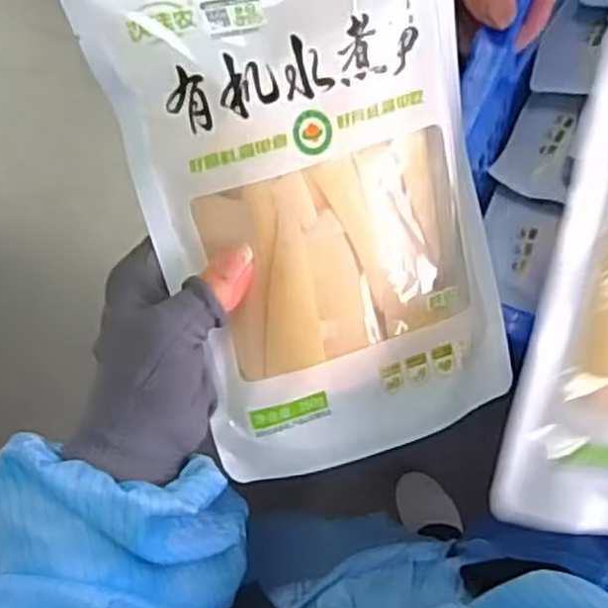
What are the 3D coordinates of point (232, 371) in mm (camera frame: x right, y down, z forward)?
(-35, 35, 378)

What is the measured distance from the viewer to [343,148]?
353 millimetres

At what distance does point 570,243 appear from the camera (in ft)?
1.167

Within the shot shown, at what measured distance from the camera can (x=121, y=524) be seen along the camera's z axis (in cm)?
32.4

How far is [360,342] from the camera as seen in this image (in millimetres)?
378

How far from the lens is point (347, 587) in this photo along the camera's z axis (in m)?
0.461

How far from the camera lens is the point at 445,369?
0.395m

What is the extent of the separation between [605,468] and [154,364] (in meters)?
0.213

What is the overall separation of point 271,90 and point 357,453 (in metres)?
0.179

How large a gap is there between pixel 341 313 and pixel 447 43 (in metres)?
0.128

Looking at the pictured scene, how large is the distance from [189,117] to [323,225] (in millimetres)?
73

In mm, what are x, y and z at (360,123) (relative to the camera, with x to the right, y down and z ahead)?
(24, -76, 354)

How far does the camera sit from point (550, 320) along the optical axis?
1.173 feet

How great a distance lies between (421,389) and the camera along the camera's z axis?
1.290ft

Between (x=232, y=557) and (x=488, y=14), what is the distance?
1.126 feet

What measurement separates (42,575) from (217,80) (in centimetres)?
22.7

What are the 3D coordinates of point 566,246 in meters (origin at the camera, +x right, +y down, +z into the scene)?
(0.118, -0.023, 0.356)

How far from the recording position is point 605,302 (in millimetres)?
356
